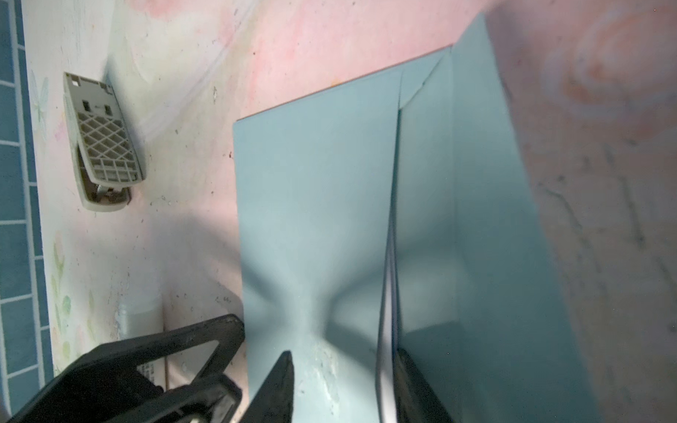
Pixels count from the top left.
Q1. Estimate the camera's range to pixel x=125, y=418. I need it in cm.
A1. Approximately 8.4 cm

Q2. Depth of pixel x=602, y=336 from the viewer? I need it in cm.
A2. Approximately 6.5 cm

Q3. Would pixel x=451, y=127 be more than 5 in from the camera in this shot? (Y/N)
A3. N

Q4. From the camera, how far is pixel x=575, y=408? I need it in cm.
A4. Approximately 6.8 cm

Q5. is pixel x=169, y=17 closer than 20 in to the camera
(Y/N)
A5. Y

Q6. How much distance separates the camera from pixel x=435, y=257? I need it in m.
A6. Approximately 0.085 m

